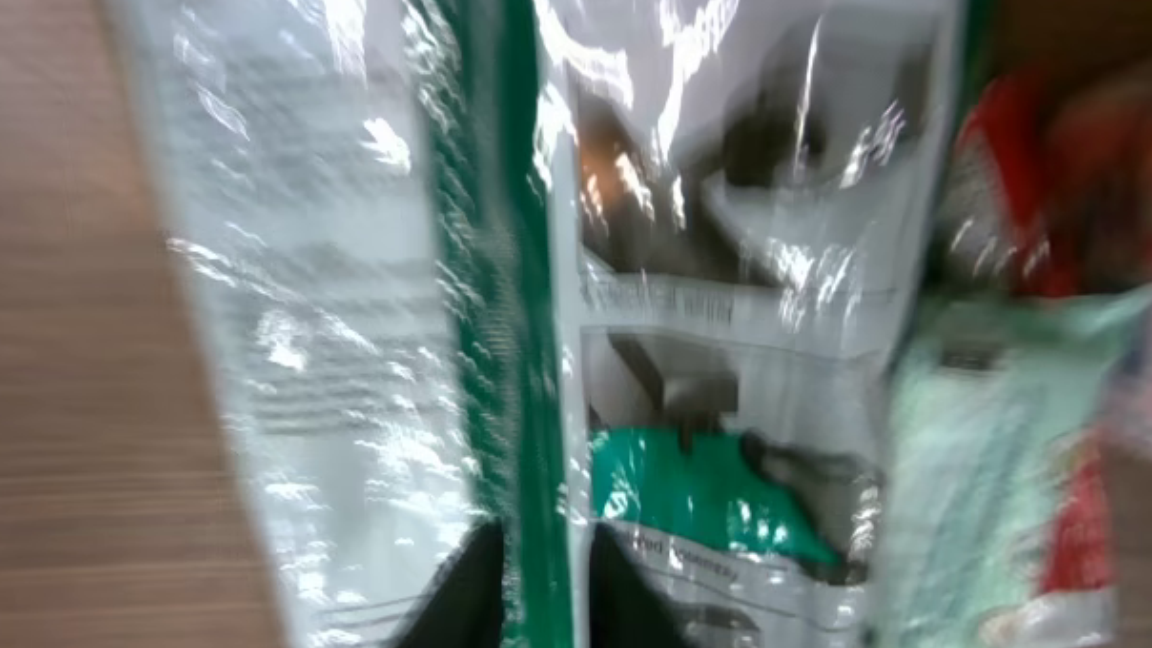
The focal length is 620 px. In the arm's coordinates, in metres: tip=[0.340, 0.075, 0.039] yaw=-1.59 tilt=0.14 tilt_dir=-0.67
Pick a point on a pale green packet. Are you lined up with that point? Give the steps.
Pale green packet: at (1006, 364)
Spot straight below the gripper: (533, 465)
Gap right in the picture ≈ 0.084 m
Gap up in the picture ≈ 0.023 m
Picture right, in the arm's axes = (cos(yaw), sin(yaw)) = (cos(-1.59), sin(-1.59)) = (-0.019, -1.000)
Picture up, in the arm's axes = (-sin(yaw), cos(yaw)) = (1.000, -0.019)
Move = gap right × picture right + gap up × picture up = 0.084 × (-0.019, -1.000) + 0.023 × (1.000, -0.019) = (0.021, -0.084) m
Goal = tip + move = (0.340, 0.075) + (0.021, -0.084) = (0.361, -0.009) m
Length of the move = √(0.021² + (-0.084)²) = 0.087 m
Lined up (within 0.02 m)? 0.087 ≥ 0.02, so no
